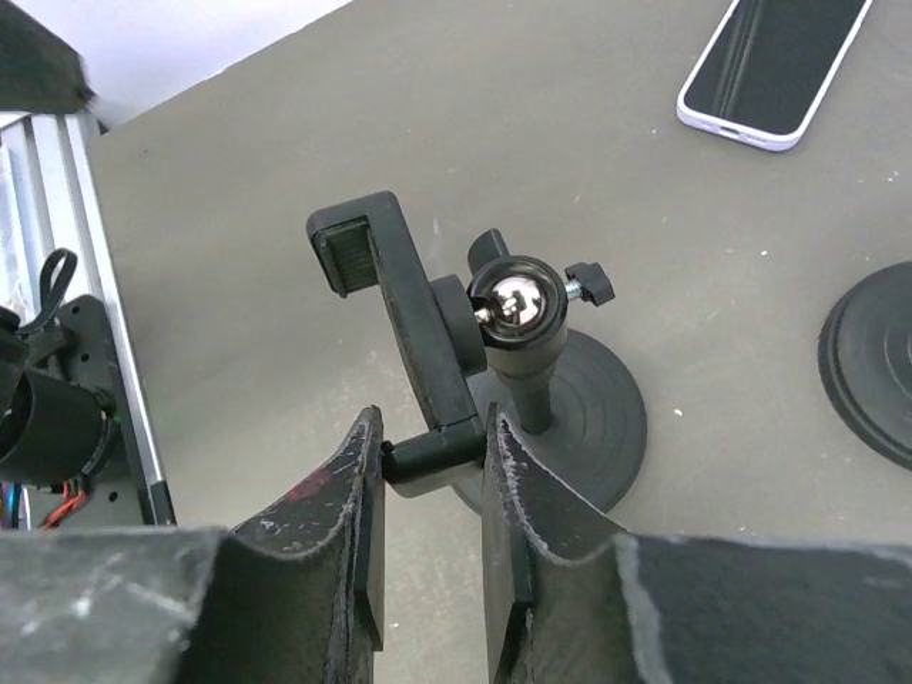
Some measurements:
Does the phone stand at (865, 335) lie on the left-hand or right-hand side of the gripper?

right

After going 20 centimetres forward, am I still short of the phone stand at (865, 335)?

no

